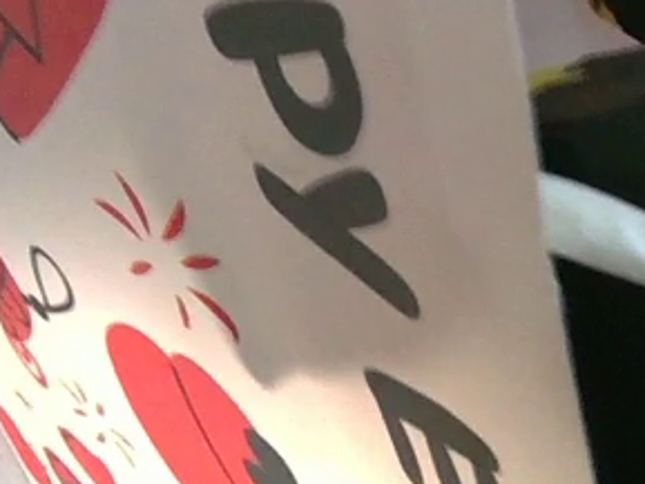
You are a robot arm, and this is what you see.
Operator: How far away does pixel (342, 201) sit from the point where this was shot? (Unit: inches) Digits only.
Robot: 2.9
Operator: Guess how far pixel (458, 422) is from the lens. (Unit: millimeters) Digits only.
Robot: 76
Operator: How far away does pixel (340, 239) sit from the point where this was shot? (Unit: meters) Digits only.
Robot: 0.075
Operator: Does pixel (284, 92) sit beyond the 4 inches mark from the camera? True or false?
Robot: False.
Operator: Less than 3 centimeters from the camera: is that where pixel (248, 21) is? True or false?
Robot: False.
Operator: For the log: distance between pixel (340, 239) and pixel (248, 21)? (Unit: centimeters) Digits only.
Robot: 2.0
